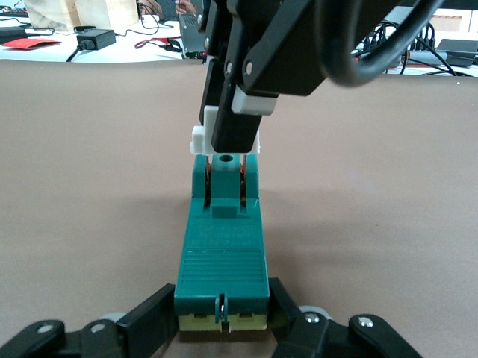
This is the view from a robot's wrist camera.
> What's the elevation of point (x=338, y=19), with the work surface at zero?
13.4 centimeters
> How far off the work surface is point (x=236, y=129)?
7.8 centimeters
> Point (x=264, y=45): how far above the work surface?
12.2 centimeters
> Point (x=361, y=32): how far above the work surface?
12.8 centimeters
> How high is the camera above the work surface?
14.2 centimeters
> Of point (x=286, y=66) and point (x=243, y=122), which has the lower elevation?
point (x=243, y=122)
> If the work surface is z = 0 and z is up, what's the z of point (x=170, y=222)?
0.0 centimeters
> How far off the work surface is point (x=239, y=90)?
10.0 centimeters
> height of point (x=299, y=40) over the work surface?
12.6 centimeters
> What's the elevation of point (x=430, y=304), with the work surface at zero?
0.0 centimeters
